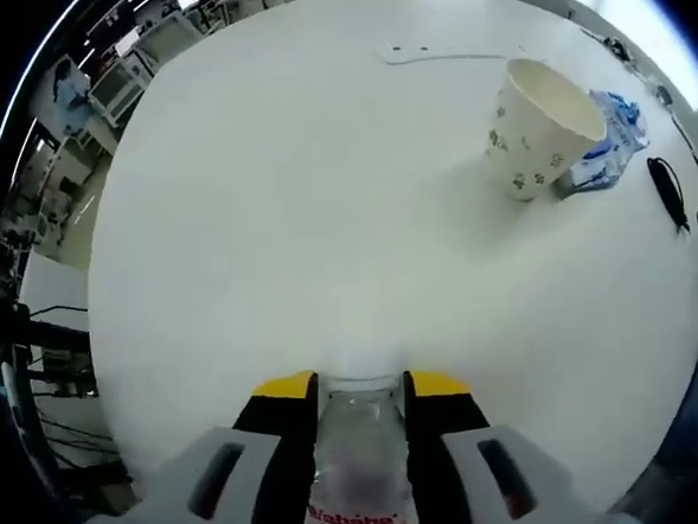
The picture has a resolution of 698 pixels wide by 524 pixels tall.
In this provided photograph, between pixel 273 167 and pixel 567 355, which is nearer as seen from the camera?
pixel 567 355

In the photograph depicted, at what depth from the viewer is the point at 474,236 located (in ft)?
0.46

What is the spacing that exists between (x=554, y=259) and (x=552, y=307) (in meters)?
0.03

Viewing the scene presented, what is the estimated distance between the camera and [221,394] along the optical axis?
5.31 inches

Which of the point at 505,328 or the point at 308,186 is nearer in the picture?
the point at 505,328

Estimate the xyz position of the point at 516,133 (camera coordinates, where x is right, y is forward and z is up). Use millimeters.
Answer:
(83, 93, 66)

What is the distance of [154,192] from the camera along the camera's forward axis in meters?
0.20

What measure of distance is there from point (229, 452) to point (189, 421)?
13.8 centimetres

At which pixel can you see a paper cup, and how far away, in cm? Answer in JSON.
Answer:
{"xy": [540, 126], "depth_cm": 7.6}

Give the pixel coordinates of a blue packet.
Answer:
(608, 146)

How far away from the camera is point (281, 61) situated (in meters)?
0.24

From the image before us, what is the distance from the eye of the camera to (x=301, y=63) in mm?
230

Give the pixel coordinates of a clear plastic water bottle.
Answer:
(358, 460)

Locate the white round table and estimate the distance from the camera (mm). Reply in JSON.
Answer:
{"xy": [282, 208], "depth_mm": 166}

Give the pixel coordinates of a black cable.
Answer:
(667, 186)

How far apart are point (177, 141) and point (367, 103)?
229mm

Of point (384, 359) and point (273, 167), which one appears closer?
point (384, 359)

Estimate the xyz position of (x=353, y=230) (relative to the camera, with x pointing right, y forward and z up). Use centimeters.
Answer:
(0.3, 15.3, 1.9)

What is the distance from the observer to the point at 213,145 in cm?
20.4

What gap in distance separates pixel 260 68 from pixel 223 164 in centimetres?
18.0

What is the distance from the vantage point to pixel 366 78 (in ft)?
0.66

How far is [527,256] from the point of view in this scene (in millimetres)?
131
